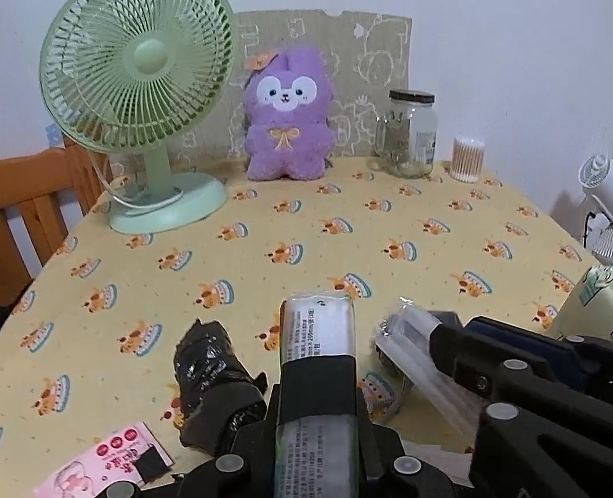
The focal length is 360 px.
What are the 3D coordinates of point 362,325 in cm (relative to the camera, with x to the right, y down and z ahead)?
(4.3, 5.8, 26.7)

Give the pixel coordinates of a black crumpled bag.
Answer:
[208,374]

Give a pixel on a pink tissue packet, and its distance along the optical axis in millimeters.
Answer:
[101,472], 149 millimeters

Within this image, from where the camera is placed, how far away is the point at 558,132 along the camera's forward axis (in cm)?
64.6

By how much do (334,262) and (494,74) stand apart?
56.1 cm

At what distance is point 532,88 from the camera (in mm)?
596

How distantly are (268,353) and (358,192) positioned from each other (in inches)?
12.31

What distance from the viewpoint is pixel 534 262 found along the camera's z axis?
343mm

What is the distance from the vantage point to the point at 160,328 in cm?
26.8

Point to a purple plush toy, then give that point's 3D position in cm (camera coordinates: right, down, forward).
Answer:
(287, 115), at (-2.8, -19.8, 50.5)

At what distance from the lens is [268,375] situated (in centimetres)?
22.6

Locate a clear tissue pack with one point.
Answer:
(316, 455)

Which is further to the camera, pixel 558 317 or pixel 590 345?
pixel 558 317

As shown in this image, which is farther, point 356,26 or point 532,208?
point 356,26

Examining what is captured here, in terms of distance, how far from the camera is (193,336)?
21.7cm

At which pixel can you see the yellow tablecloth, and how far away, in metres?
[309,240], 0.381 metres

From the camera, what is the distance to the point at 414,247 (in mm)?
368

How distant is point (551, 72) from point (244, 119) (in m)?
0.654

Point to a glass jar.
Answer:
(408, 133)

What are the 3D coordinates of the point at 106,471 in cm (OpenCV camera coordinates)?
(-11.6, 12.0, 14.9)

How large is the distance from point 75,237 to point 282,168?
1.050 feet

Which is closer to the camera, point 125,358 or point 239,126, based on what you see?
point 125,358

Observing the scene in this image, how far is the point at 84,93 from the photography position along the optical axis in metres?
0.277
